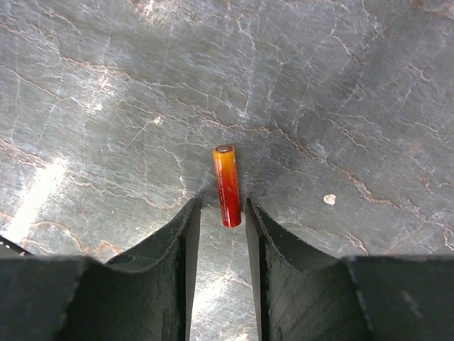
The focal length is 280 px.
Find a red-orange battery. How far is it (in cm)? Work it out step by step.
Position in the image: (227, 186)
Opposite edges: (217, 187), (239, 184)
Size in pixels = sqrt((239 - 217)**2 + (187 - 184)**2) = 22 px
Real size ~ 1.1 cm
Depth = focal length * real size / size in pixels = 280 * 1.1 / 22 = 14.0 cm
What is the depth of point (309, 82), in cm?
12.4
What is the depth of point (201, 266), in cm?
17.2
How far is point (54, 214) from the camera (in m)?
0.160
